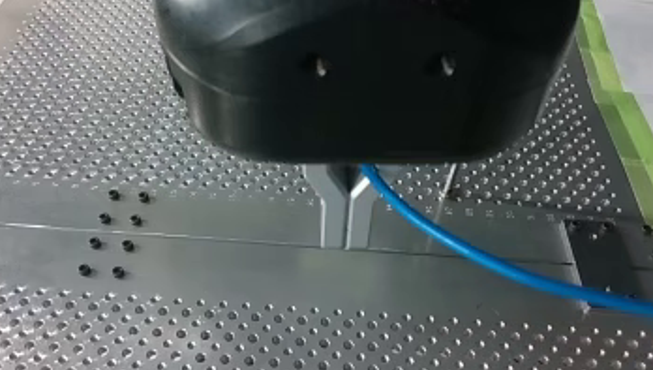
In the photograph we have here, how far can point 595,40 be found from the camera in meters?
0.795

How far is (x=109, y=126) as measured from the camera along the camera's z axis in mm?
635

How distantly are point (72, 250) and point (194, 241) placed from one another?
0.111m

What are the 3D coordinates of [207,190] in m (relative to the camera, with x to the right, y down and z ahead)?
(-0.122, 0.006, 0.579)

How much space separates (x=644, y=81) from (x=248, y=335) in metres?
0.595

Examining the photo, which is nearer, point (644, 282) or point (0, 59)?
point (644, 282)

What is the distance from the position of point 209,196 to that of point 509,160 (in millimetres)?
325

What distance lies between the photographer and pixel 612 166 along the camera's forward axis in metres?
0.631

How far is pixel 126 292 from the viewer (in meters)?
0.493

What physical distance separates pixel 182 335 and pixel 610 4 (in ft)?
2.541

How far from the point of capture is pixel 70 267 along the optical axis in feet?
1.662

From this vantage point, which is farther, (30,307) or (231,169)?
(231,169)

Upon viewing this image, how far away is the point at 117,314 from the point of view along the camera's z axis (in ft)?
1.568

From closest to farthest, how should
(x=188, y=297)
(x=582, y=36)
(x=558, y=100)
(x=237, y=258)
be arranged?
1. (x=188, y=297)
2. (x=237, y=258)
3. (x=558, y=100)
4. (x=582, y=36)

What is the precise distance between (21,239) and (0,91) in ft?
0.773

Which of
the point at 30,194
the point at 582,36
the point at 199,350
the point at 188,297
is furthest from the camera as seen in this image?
the point at 582,36

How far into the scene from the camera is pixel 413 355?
468 mm

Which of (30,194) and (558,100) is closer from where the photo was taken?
(30,194)

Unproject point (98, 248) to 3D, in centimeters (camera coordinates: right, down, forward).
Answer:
(-21.2, 5.9, 52.2)

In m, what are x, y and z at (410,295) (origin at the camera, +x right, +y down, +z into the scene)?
(0.074, 0.099, 0.508)

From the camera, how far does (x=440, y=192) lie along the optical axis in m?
0.593

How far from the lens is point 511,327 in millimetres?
492

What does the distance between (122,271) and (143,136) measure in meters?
0.181
